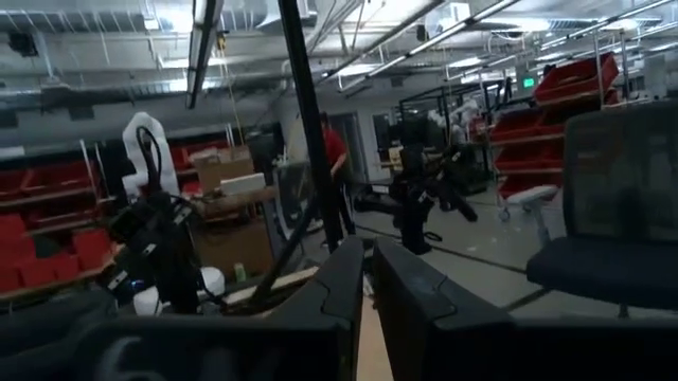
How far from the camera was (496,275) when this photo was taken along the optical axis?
2654 mm

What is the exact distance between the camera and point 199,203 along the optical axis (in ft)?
7.217

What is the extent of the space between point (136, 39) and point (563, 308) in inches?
186.64

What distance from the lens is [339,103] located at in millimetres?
5326

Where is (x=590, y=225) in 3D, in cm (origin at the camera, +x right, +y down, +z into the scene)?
(115.8, 15.0, 157.7)

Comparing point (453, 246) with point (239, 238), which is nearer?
point (239, 238)

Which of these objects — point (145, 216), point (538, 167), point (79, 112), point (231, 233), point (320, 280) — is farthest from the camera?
point (79, 112)

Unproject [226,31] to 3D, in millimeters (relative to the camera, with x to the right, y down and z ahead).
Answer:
(-1365, -1927, 4038)

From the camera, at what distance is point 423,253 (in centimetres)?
97.8

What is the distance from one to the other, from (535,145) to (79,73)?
5025mm

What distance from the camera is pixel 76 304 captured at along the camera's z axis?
57.3cm

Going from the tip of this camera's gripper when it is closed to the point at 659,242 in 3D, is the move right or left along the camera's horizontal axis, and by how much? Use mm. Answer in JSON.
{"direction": "right", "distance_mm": 1268}

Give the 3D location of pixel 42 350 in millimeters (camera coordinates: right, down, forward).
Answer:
(-396, 209, 451)

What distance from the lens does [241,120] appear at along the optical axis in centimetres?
502.8

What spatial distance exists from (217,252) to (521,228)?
3045 mm

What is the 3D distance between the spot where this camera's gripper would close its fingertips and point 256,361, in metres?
0.077

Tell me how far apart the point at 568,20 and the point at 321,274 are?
5.899 meters

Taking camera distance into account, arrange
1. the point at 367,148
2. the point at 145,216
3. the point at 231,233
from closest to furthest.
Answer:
the point at 145,216, the point at 231,233, the point at 367,148

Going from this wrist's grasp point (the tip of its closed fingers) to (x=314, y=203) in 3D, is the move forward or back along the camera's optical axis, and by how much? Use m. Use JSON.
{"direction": "forward", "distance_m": 0.725}

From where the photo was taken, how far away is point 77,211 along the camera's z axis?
3.458 m

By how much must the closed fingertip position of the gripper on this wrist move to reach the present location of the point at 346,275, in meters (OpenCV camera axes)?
(-0.009, -0.001, -0.034)

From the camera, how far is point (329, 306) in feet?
0.206

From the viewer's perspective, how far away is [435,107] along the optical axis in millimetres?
5472

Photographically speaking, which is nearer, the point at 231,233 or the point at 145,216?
the point at 145,216

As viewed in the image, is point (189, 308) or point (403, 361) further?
point (189, 308)

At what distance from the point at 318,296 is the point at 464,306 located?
27 millimetres

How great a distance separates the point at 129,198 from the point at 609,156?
256.9cm
